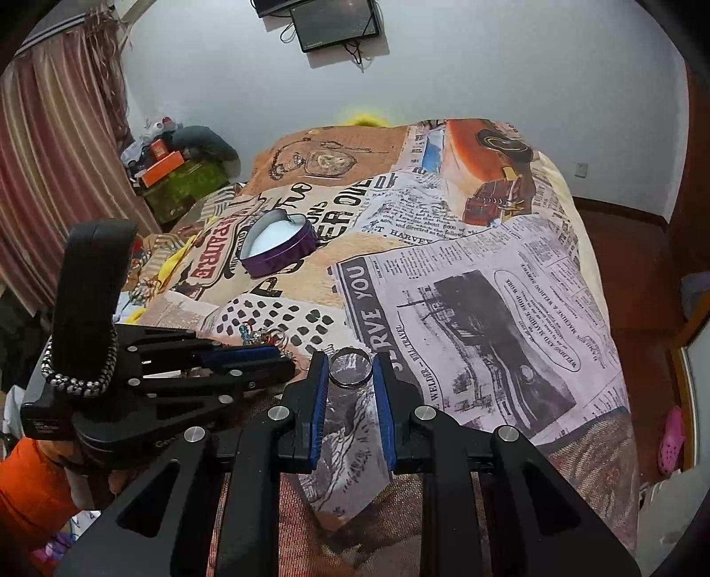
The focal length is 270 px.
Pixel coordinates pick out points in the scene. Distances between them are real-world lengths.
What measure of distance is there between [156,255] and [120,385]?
1.012 m

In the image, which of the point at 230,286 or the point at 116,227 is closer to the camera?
the point at 116,227

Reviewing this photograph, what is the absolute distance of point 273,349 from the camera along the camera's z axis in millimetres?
195

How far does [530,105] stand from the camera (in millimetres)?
878

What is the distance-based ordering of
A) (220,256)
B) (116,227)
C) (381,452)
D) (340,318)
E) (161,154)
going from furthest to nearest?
(161,154) > (220,256) > (340,318) > (381,452) > (116,227)

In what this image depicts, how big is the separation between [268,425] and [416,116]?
1.488 meters

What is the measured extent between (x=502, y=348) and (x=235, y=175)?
6.521ft

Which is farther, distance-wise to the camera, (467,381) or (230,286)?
(230,286)

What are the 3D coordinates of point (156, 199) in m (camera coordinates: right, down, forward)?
(-1.266, -0.624, 1.432)

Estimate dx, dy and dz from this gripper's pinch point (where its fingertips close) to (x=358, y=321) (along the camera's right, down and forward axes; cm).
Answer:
(0.9, -1.4, 9.1)

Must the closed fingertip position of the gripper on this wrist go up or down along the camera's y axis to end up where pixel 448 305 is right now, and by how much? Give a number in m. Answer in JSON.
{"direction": "up", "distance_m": 0.026}

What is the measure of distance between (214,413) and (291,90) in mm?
1616

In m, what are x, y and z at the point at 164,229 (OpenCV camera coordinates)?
(-1.318, -0.468, 1.640)

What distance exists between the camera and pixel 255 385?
0.513 ft

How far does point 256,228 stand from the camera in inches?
14.82

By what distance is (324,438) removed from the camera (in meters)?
0.140

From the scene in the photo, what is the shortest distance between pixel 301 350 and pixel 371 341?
0.179 feet

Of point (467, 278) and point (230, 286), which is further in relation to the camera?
point (230, 286)

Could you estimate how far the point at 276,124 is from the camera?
1374 mm

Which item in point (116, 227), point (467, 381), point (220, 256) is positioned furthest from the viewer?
point (220, 256)

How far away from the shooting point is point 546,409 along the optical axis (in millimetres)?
139

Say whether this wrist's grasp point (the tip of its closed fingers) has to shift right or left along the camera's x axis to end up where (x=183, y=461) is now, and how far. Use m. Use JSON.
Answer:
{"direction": "left", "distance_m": 0.044}

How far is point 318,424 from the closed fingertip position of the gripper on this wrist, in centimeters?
5.3

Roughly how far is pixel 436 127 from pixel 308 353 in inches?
28.72

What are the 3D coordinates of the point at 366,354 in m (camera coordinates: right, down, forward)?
(0.015, 0.043, 0.193)

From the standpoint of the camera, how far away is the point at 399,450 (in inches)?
2.68

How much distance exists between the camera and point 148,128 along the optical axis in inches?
52.43
